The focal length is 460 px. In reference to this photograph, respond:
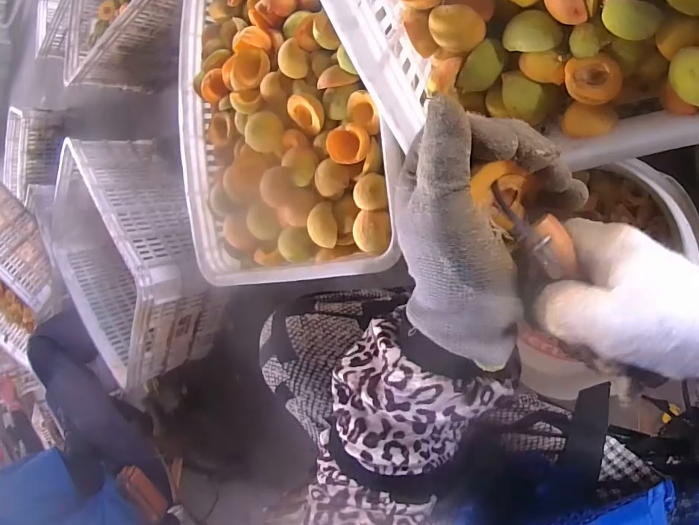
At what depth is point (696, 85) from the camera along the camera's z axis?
0.23 meters

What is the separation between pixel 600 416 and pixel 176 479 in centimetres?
113.6

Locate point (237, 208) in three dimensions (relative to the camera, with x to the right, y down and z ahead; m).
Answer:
(-0.161, -0.070, 0.629)

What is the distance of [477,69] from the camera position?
1.133 ft

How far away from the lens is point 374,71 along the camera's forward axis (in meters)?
0.31

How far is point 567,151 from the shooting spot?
31.2 cm

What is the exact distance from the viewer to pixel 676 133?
27.1 centimetres

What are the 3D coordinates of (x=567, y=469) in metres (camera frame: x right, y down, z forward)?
(0.165, 0.176, 0.320)

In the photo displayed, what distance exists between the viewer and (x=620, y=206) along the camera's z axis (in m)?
0.51

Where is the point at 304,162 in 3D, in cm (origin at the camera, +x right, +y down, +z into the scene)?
(-5.7, -11.4, 53.1)

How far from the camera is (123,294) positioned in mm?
1178

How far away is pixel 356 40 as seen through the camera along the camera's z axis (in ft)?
0.96

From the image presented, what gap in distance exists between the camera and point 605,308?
0.18m

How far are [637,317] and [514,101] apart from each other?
9.17 inches

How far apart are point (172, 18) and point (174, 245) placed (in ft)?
1.54
